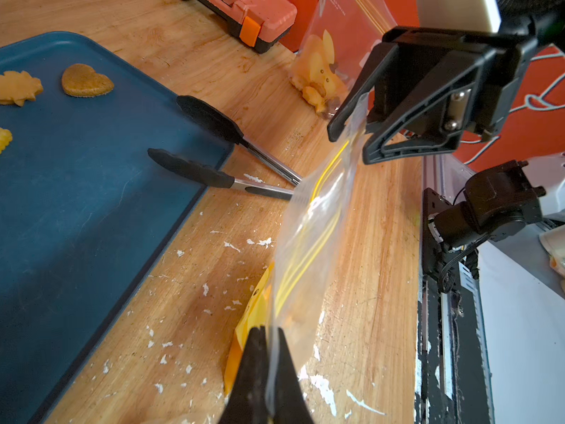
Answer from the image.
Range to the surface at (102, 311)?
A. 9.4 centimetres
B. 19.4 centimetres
B
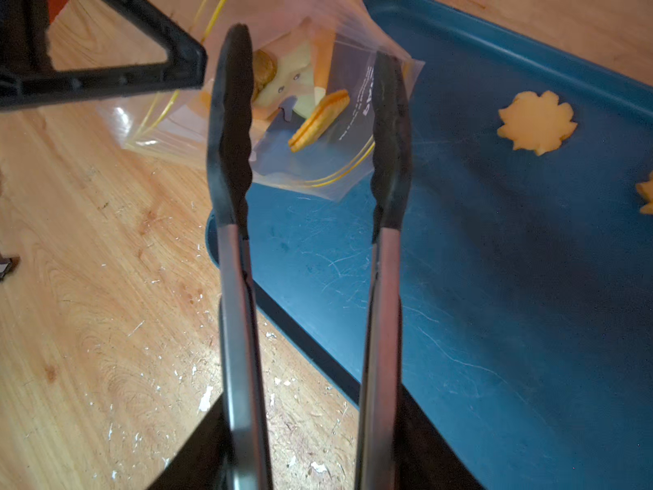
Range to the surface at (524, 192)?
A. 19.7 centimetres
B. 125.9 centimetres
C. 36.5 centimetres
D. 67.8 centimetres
A
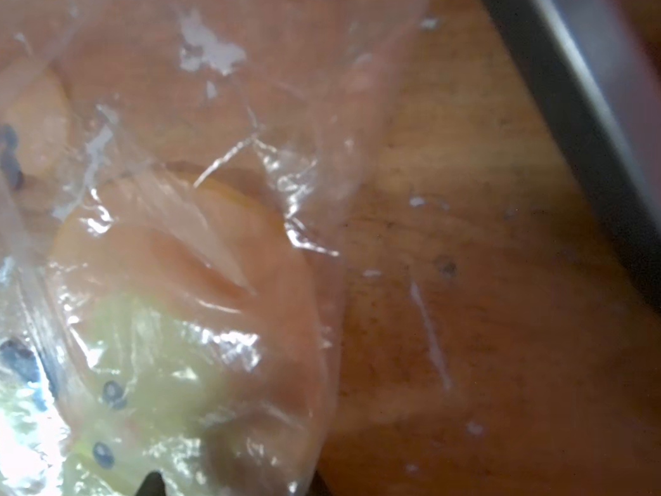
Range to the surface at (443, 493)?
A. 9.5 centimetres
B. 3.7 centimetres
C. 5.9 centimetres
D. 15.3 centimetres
A
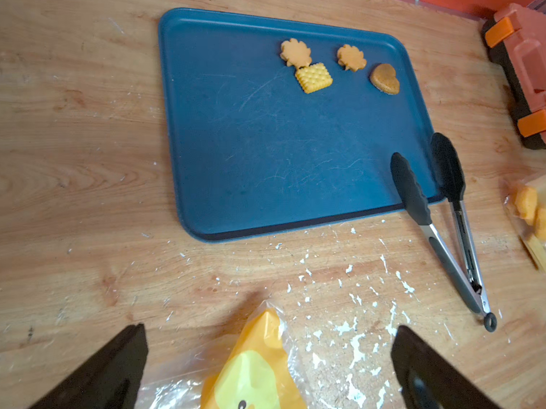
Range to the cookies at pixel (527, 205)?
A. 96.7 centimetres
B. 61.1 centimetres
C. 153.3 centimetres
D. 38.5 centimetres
D
